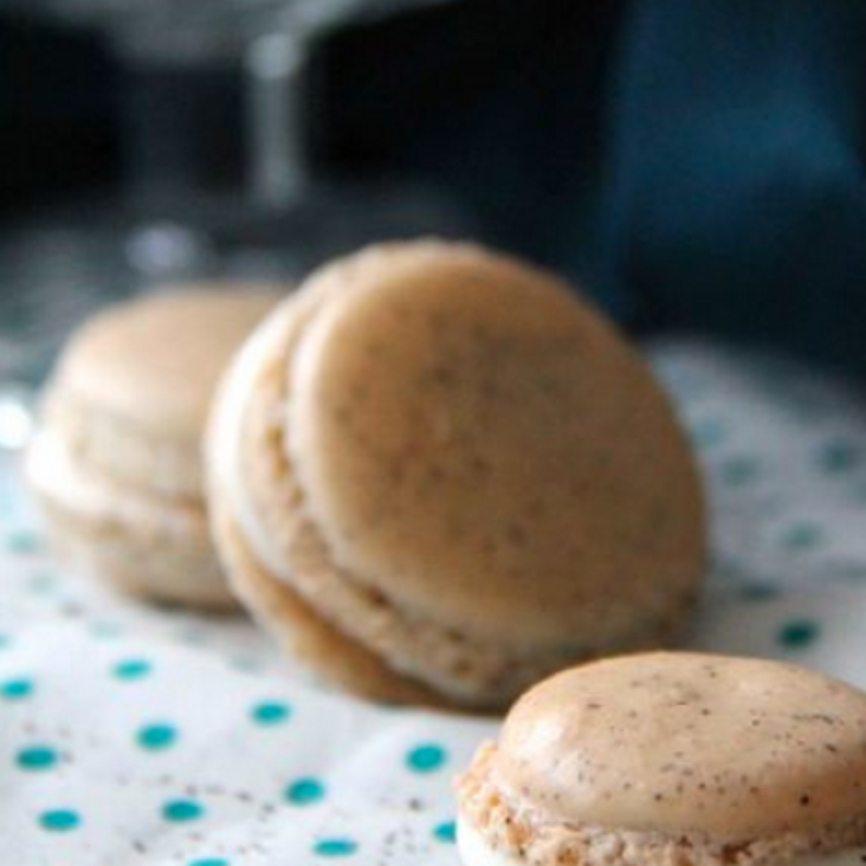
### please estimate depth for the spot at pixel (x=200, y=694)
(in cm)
Approximately 32.4 cm.

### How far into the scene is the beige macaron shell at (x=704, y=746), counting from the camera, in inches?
Looks like 10.1 in.

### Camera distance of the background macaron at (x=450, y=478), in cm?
It's about 32.7 cm away.

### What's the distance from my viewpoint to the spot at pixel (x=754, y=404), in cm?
Looks like 43.3 cm.

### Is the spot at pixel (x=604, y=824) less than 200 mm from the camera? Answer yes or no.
No

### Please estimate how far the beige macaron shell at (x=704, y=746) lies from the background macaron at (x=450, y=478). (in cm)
It's about 7.8 cm.

